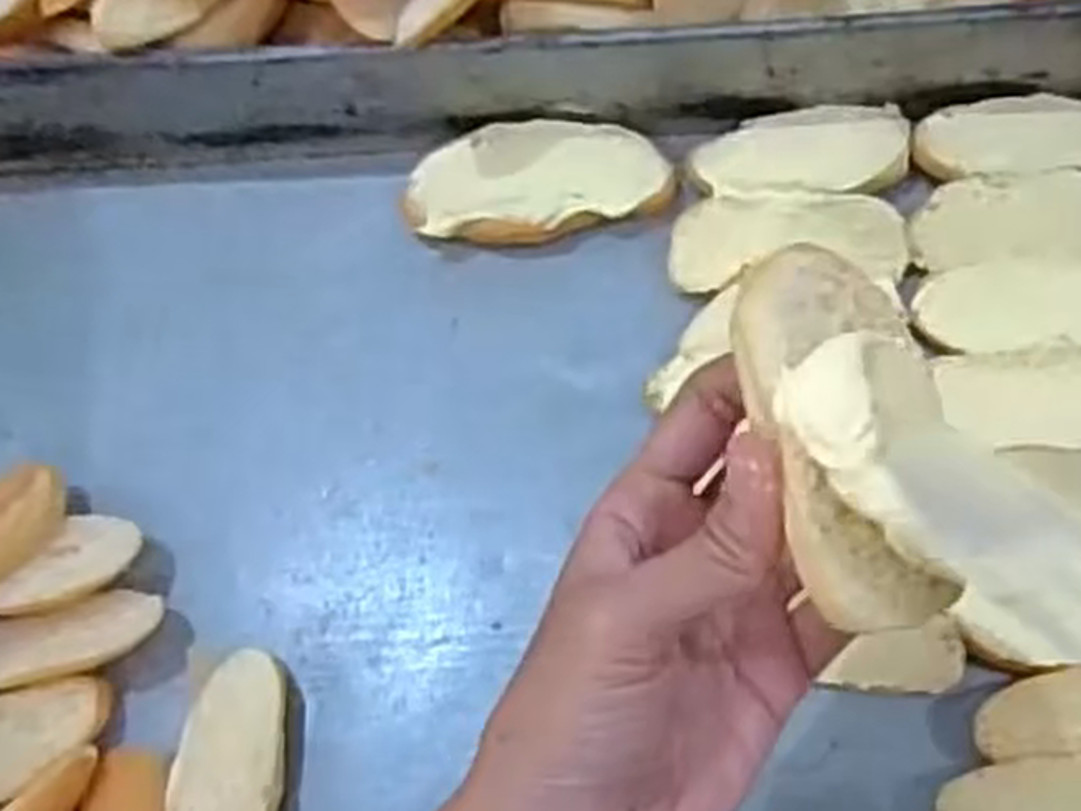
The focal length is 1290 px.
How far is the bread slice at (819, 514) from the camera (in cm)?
28.7
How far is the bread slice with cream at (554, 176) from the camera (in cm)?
53.9
